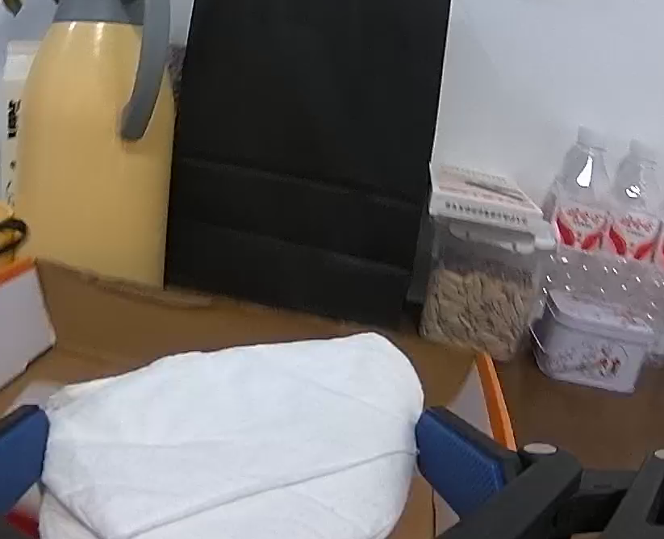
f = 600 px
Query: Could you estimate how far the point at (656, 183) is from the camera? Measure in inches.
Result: I'd estimate 22.8 inches.
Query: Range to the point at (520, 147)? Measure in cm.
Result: Depth: 61.8 centimeters.
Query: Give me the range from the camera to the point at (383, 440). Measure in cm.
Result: Depth: 13.1 centimeters.
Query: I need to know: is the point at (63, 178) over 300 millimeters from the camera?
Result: Yes.
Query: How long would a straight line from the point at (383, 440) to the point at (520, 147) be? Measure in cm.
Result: The distance is about 55.1 centimeters.
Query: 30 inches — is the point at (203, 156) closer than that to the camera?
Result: Yes.
